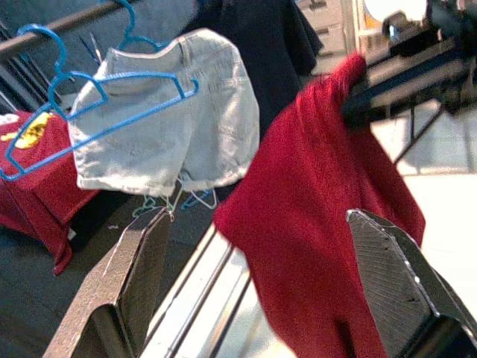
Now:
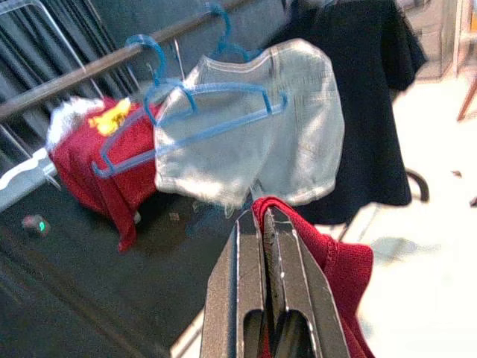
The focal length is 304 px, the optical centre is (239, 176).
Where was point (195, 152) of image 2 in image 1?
[116, 146]
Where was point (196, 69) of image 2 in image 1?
[104, 61]
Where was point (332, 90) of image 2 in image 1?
[242, 76]
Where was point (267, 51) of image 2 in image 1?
[176, 40]
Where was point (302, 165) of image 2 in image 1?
[225, 149]
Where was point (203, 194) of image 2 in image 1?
[130, 188]
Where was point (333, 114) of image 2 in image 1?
[247, 98]
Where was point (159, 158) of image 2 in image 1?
[77, 157]
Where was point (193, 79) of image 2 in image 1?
[102, 71]
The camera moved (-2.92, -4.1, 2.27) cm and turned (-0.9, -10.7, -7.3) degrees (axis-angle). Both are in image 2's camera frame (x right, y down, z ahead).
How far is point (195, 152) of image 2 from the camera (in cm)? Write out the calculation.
Match in image 1: (116, 146)
Lens distortion: small
With the camera's turn undone = (116, 146) rotated by (0.9, 10.7, 7.3) degrees = (183, 132)
Shift in y = 132 − 152 = -20 px
Pixels from centre = 132 − 176 = -44 px
Depth = (focal length × move down − pixels from centre × move ahead) ÷ shift = (304 × (-4.1) − (-44) × 2.27) ÷ (-20) = (-1246.4 − (-99.88)) ÷ (-20) = -1146.52 ÷ (-20) = 57.3 cm
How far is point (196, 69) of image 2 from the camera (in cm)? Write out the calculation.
Match in image 1: (104, 61)
Lens distortion: small
With the camera's turn undone = (104, 61) rotated by (0.9, 10.7, 7.3) degrees = (181, 50)
Shift in y = 50 − 69 = -19 px
Pixels from centre = 50 − 176 = -126 px
Depth = (focal length × move down − pixels from centre × move ahead) ÷ shift = (304 × (-4.1) − (-126) × 2.27) ÷ (-19) = (-1246.4 − (-286.02)) ÷ (-19) = -960.38 ÷ (-19) = 50.5 cm
